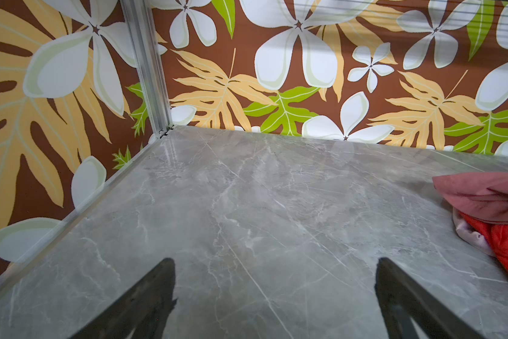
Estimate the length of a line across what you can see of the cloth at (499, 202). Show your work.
Real size: about 6.3 cm
Endpoints: (497, 223), (502, 172)
Apparent size = sqrt((502 - 497)^2 + (223 - 172)^2) = 51 px
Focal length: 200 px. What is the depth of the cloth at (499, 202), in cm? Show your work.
Depth = focal length * real size / apparent size = 200 * 6.3 / 51 = 24.7 cm
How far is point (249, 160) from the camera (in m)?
0.40
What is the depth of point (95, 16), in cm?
33.3
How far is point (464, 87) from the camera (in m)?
0.46
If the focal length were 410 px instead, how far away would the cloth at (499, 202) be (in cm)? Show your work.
Depth = focal length * real size / apparent size = 410 * 6.3 / 51 = 50.6 cm
